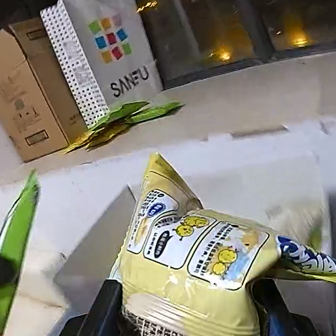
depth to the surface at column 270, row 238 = 10.3 cm.
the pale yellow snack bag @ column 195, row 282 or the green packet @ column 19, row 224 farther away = The green packet.
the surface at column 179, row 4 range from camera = 98.1 cm.
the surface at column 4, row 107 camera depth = 90.9 cm.
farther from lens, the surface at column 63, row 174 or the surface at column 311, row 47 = The surface at column 311, row 47.
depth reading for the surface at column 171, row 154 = 57.0 cm.
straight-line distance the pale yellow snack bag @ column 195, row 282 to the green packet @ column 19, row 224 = 16.4 cm.
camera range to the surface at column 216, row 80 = 93.1 cm.
